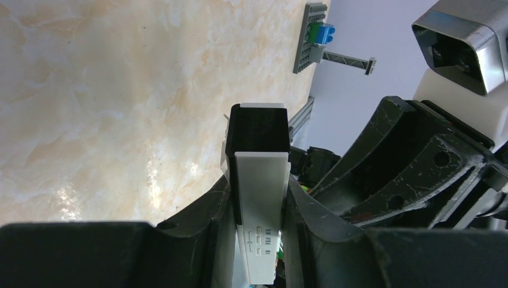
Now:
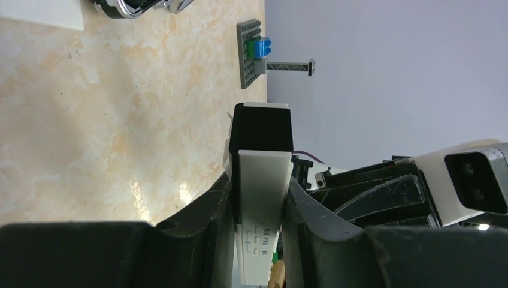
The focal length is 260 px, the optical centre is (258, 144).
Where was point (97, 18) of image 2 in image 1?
out of view
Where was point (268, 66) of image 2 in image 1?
[324, 56]
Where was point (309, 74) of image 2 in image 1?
[366, 72]
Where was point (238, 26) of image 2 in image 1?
[307, 5]
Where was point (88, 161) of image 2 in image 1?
[150, 108]
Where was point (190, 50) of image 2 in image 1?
[262, 17]
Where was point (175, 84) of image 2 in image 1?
[241, 50]
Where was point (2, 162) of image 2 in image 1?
[78, 86]
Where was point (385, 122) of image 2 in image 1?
hidden
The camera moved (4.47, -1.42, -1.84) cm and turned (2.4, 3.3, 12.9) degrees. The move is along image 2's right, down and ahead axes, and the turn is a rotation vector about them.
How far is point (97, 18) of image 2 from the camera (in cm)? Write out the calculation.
In image 1: out of view, so can't triangulate
Depth ≈ 21.6 cm
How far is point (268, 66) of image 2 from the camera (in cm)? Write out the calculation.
In image 1: (324, 56)
Lens distortion: small
Corrected for the turn = (324, 56) rotated by (-2.4, -3.3, -12.9) degrees = (288, 58)
Shift in x = 288 − 268 = 20 px
Pixels from centre = 288 − 258 = 30 px
Depth = (focal length × move right − pixels from centre × move ahead) ÷ shift = (260 × 4.47 − 30 × (-1.84)) ÷ 20 = (1162.2 − (-55.2)) ÷ 20 = 1217.4 ÷ 20 = 60.9 cm
